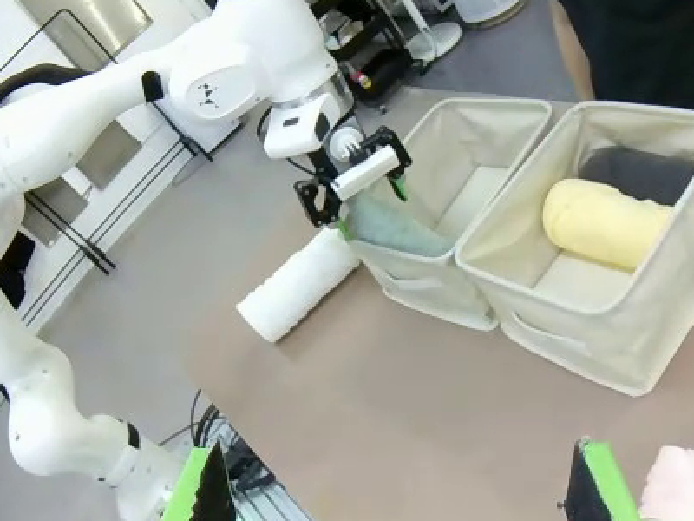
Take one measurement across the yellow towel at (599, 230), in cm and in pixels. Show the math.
Physical span ≈ 9.0 cm
Opposite edges: (589, 260), (614, 187)
Span in the image = √((614 − 589)² + (260 − 187)²) = 77 px
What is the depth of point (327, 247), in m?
0.978
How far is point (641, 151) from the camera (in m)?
0.725
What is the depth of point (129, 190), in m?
4.059
